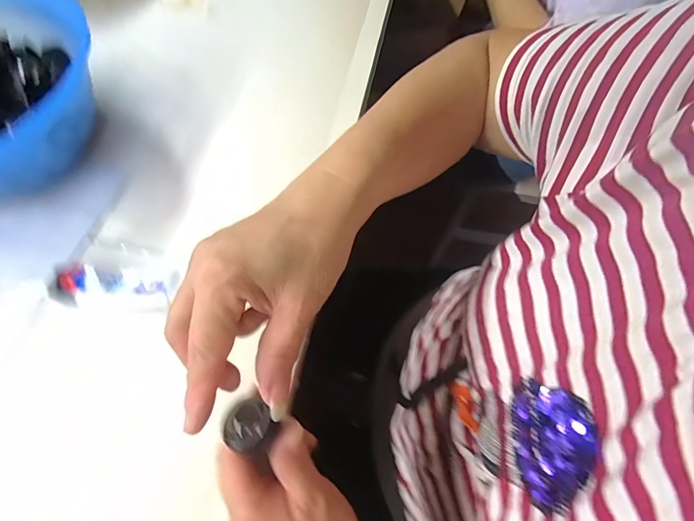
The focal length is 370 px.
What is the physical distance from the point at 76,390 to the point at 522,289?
1.165ft

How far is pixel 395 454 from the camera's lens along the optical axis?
37.1 centimetres

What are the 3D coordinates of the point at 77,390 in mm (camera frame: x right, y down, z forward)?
(-220, 106, 302)

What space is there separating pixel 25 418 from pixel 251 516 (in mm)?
224

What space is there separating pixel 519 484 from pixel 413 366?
0.153m

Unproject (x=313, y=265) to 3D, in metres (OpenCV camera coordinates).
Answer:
(-0.016, 0.002, 0.180)

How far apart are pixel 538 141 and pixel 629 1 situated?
0.293 m

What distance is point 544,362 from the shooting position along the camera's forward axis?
0.755ft

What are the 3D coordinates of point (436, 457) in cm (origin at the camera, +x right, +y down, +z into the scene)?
(7.6, 16.7, 31.4)

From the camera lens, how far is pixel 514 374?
0.246m

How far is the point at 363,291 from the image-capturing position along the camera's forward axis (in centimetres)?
62.0

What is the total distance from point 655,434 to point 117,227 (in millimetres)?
412

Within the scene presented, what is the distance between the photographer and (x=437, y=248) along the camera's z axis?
103.0 cm

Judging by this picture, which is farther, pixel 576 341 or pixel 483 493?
pixel 483 493

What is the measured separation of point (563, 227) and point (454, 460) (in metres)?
0.200

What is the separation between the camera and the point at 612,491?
0.177 m

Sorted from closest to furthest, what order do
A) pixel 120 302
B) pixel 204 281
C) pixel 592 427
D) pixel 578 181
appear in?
pixel 204 281 → pixel 592 427 → pixel 578 181 → pixel 120 302

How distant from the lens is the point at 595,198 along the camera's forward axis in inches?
8.40

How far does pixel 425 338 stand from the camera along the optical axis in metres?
0.374

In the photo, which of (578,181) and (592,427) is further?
(578,181)

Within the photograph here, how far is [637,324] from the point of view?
0.622 feet

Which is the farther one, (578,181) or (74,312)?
(74,312)

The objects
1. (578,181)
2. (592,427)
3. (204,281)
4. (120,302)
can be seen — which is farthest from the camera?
(120,302)
